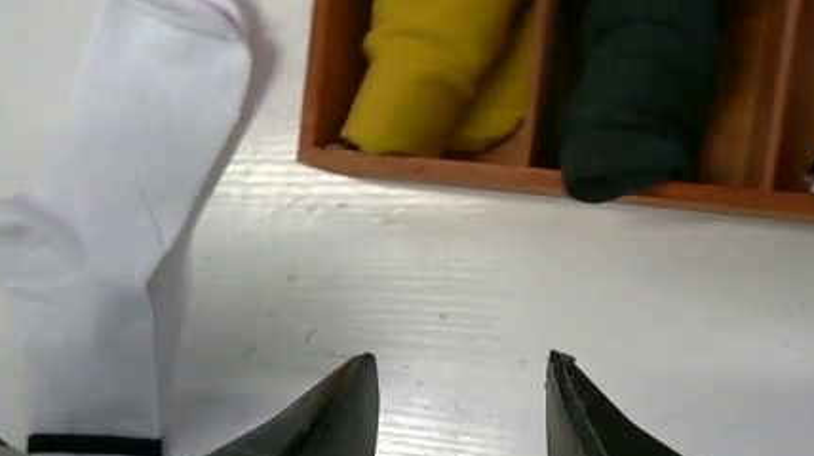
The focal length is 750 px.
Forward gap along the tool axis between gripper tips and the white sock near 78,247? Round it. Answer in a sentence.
Along where the gripper points, the separation between its tips and the white sock near 78,247 is 6 inches.
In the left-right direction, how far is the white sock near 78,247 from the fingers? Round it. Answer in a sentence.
The side-to-side move that centers the gripper on the white sock near 78,247 is 8 inches left.
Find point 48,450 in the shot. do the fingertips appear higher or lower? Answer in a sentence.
The fingertips are higher in the shot.
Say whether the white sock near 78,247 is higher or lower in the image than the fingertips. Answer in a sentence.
In the image, the white sock near 78,247 appears higher than the fingertips.
